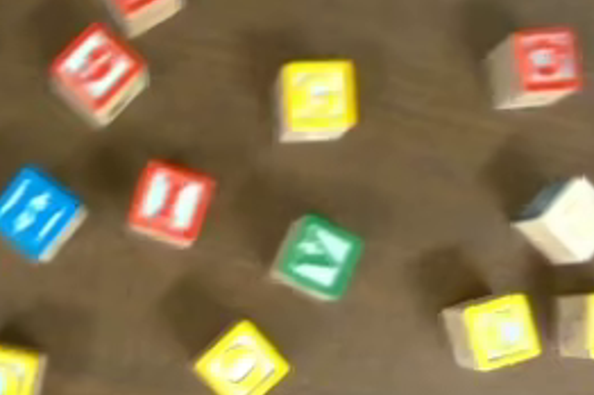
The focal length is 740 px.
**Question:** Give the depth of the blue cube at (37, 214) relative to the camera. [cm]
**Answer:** 32.0

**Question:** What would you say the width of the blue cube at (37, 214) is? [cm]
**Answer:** 3.3

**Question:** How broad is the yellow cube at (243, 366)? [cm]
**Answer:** 3.2

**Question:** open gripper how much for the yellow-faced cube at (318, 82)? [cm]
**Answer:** 3.5

